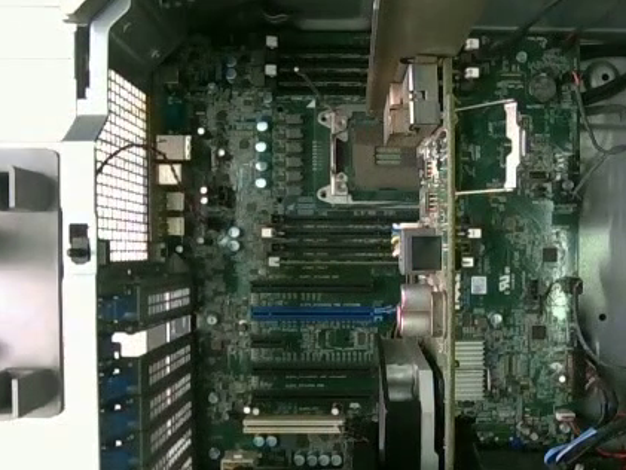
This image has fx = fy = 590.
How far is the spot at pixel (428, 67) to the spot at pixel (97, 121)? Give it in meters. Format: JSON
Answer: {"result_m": 0.224}
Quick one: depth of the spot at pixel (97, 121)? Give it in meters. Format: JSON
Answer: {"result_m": 0.309}
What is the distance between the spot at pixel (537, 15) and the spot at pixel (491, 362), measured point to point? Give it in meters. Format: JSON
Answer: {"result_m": 0.242}
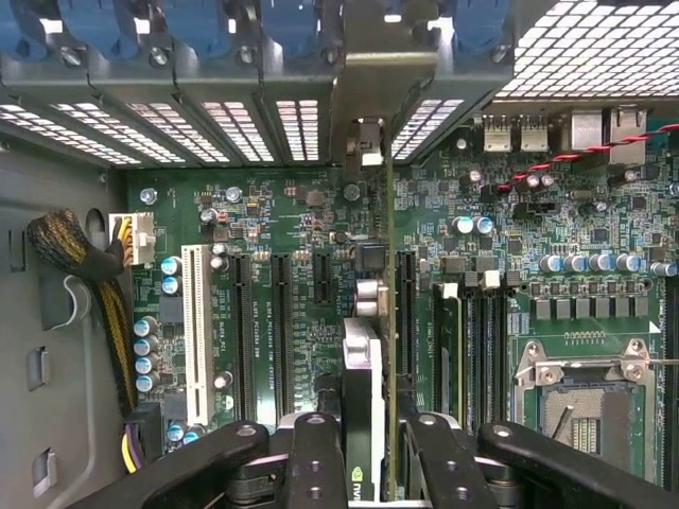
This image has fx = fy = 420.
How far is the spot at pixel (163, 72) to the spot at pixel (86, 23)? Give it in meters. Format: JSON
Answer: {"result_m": 0.018}
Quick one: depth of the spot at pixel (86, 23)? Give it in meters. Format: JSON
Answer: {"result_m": 0.085}
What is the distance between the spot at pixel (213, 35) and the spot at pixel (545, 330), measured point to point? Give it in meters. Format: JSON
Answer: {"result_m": 0.204}
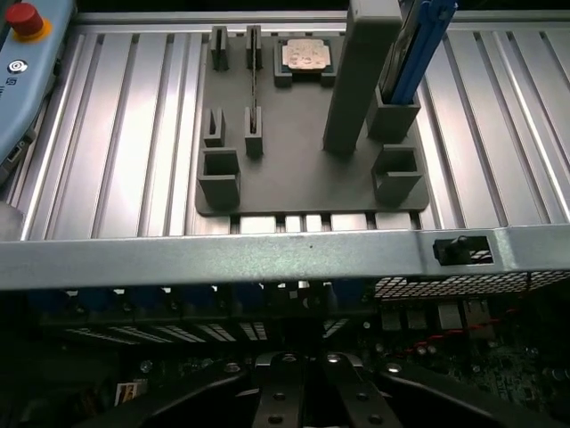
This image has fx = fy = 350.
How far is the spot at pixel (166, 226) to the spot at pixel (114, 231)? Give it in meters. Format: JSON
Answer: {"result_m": 0.045}
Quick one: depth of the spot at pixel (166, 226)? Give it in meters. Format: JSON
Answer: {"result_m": 0.306}
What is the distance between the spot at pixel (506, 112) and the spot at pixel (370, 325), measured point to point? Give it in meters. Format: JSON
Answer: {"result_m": 0.281}
